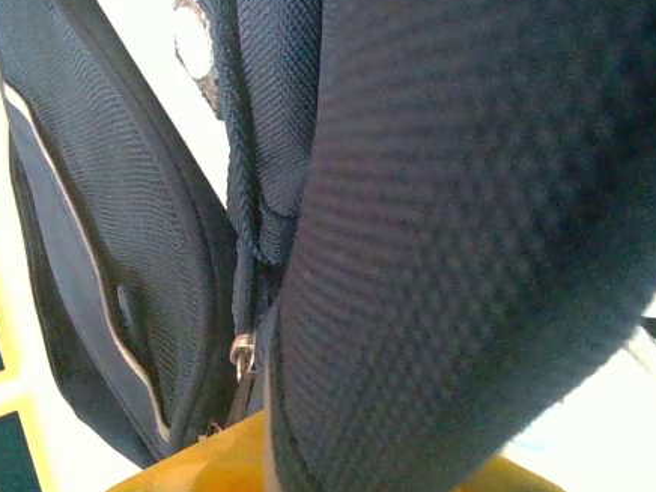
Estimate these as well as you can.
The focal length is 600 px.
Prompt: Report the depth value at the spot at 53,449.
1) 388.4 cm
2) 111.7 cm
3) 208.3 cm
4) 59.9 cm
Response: 4

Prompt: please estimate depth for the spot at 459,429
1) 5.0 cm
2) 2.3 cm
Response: 1

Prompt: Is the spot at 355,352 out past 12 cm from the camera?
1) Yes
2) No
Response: 2

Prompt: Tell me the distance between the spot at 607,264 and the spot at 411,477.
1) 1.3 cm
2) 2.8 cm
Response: 2

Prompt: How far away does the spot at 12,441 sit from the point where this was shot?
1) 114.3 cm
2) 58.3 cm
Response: 2

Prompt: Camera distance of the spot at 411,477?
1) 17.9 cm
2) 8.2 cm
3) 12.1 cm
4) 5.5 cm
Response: 4

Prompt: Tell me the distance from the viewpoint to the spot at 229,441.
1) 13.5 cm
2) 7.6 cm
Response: 2

